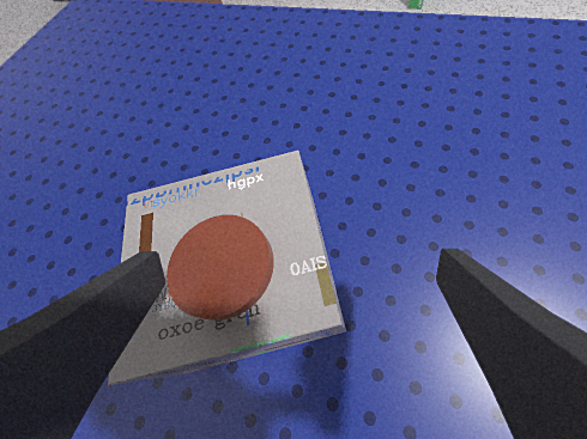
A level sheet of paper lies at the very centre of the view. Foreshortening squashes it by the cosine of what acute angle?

27°

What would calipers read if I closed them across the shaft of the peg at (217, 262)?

48mm

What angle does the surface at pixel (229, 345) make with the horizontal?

1°

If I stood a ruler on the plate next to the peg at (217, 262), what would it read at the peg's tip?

8mm

